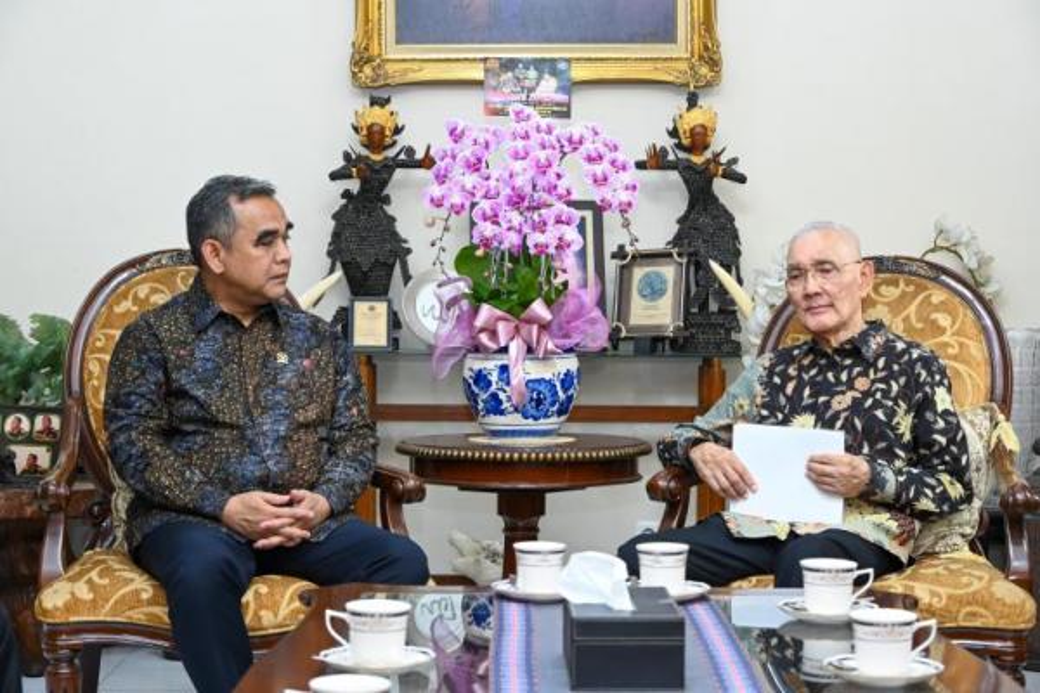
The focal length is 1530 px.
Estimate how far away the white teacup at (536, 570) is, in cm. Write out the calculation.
Opposite edges: (514, 553), (567, 553)
True size ≈ 8.5 cm
Apparent size = 567 − 514 = 53 px
Distance from the camera = focal length × true size / apparent size = 1530 × 8.5 / 53 = 245.4 cm
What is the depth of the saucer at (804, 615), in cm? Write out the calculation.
Opposite edges: (777, 604), (876, 606)
True size ≈ 15.2 cm
Apparent size = √((876 − 777)² + (606 − 604)²) = 99 px
Distance from the camera = focal length × true size / apparent size = 1530 × 15.2 / 99 = 234.9 cm
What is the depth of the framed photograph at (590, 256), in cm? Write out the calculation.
Opposite edges: (590, 200), (603, 313)
True size ≈ 35.6 cm
Apparent size = √((603 − 590)² + (313 − 200)²) = 114 px
Distance from the camera = focal length × true size / apparent size = 1530 × 35.6 / 114 = 477.8 cm
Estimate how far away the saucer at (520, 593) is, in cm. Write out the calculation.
Opposite edges: (490, 585), (562, 600)
True size ≈ 11.8 cm
Apparent size = √((562 − 490)² + (600 − 585)²) = 74 px
Distance from the camera = focal length × true size / apparent size = 1530 × 11.8 / 74 = 244.0 cm
